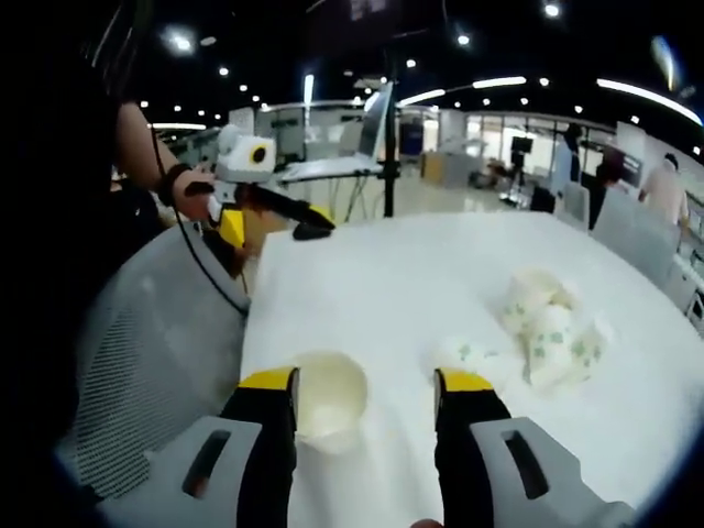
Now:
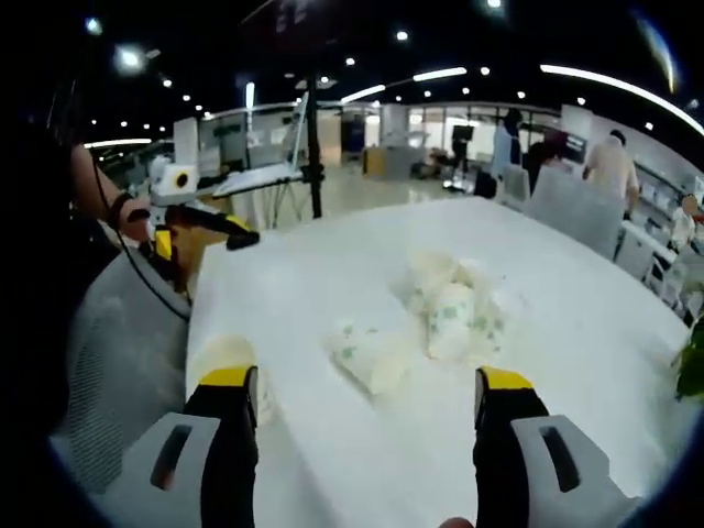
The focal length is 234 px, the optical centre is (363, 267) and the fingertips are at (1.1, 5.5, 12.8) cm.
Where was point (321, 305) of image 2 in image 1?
[412, 314]
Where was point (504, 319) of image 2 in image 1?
[602, 348]
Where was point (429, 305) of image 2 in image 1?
[530, 326]
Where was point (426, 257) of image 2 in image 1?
[531, 275]
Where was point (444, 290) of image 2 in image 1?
[549, 313]
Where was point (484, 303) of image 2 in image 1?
[581, 328]
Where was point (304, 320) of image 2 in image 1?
[394, 330]
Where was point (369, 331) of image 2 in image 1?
[488, 354]
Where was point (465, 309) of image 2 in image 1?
[568, 334]
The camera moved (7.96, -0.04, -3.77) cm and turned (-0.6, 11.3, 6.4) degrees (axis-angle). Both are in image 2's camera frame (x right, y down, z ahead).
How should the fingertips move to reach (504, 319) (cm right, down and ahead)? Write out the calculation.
Match in image 1: (602, 348)
Lens distortion: too large to triangulate
Depth ~ 23.2 cm
Right of the camera ~ 16.3 cm
Down from the camera ~ 6.0 cm
From the fingertips = (right, down, depth) - fingertips = (16.3, 6.0, 23.2) - (1.1, 5.5, 12.8) = (15.2, 0.5, 10.4) cm
Is that point where the fingertips would close? no
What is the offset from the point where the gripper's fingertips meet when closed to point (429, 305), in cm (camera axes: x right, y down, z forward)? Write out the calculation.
Match in image 1: (530, 326)
Lens distortion: too large to triangulate
Depth ~ 31.8 cm
Right of the camera ~ 9.3 cm
Down from the camera ~ 5.3 cm
From the fingertips = (right, down, depth) - fingertips = (9.3, 5.3, 31.8) - (1.1, 5.5, 12.8) = (8.2, -0.2, 19.0) cm
Is that point where the fingertips would close? no
